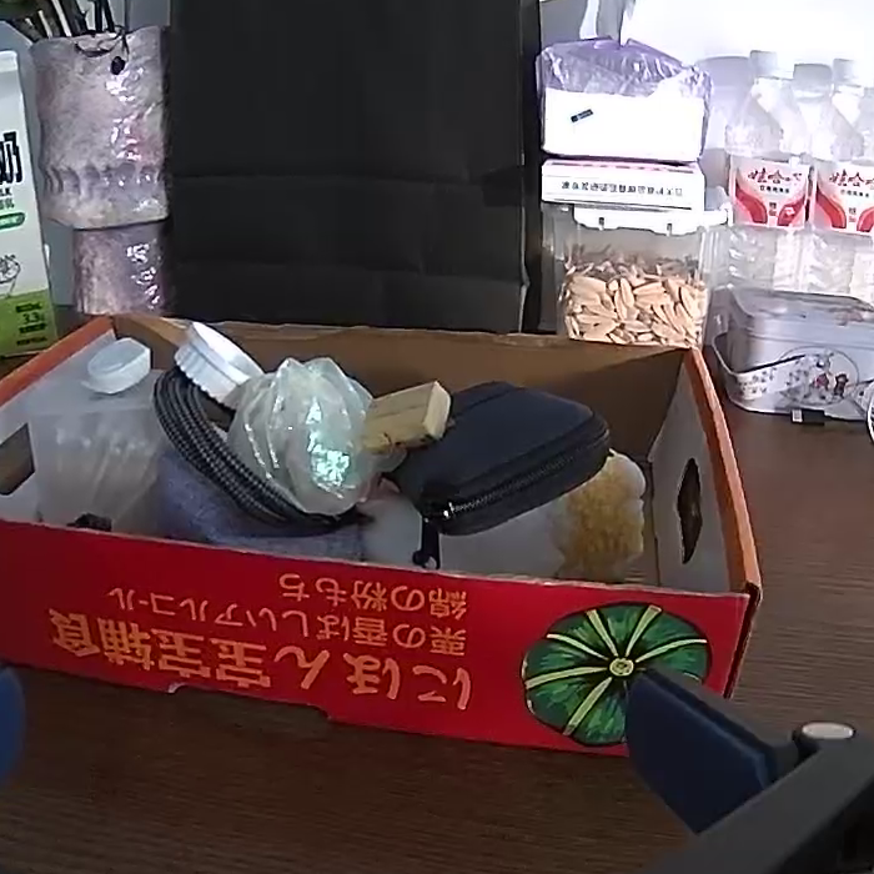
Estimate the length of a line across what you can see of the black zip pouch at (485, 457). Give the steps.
True size ≈ 6.8 cm
Endpoints: (410, 500), (580, 405)
Size in pixels = √((580 - 410)² + (500 - 405)²) = 195 px
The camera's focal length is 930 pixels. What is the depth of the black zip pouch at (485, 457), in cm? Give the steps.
Depth = focal length · true size / size in pixels = 930 · 6.8 / 195 = 32.4 cm
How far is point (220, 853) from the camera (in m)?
0.265
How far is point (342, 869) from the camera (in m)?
0.257
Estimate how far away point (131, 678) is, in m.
0.334
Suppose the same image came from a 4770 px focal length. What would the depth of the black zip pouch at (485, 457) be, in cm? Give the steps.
Depth = focal length · true size / size in pixels = 4770 · 6.8 / 195 = 166.3 cm
